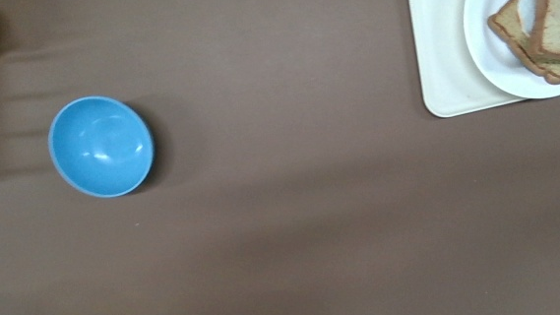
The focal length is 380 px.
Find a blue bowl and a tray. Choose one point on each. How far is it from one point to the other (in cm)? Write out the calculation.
Blue bowl: at (98, 141), depth ≈ 54.7 cm
Tray: at (455, 90), depth ≈ 55.1 cm
Offset in the image plane ≈ 52.1 cm
Depth offset = 55.1 - 54.7 = 0.4 cm
Total distance = √(offset in the image plane² + depth offset²) = √(52.1² + 0.4²) = 52.1 cm
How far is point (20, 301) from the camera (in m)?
0.617
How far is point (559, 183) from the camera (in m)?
0.585
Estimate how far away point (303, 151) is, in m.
0.567
